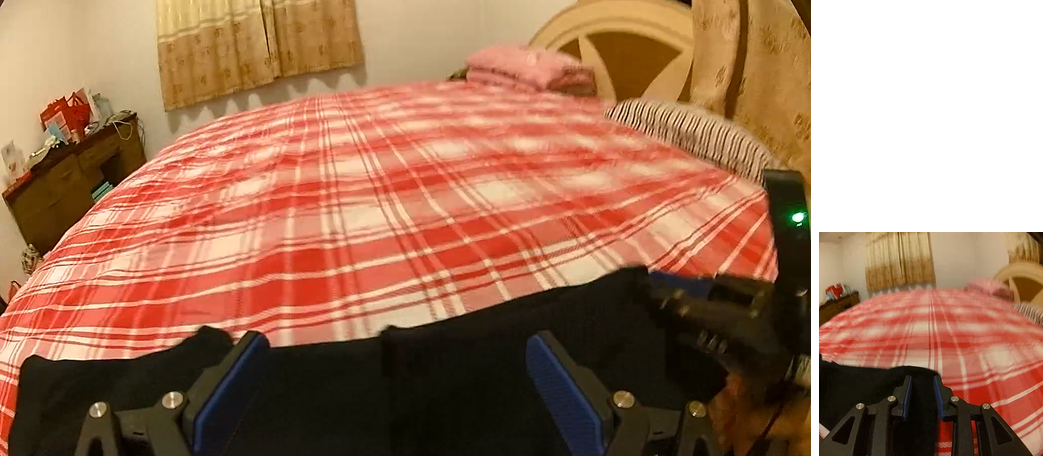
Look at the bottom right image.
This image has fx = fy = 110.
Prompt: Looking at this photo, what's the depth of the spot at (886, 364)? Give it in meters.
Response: 0.177

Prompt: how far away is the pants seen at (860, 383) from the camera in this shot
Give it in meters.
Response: 0.133

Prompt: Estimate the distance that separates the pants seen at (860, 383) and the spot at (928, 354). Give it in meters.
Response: 0.130

